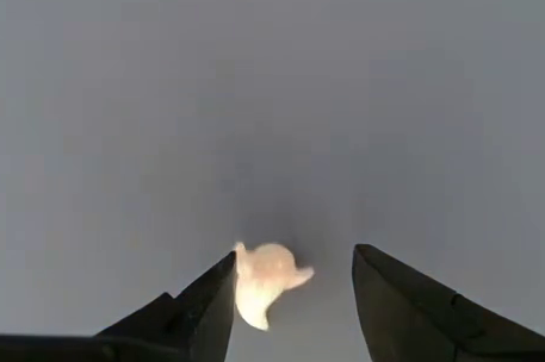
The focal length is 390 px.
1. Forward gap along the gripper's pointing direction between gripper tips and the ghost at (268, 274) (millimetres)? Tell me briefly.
Roughly 6 mm.
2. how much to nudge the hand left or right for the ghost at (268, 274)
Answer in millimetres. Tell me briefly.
My estimate is 7 mm to the left.
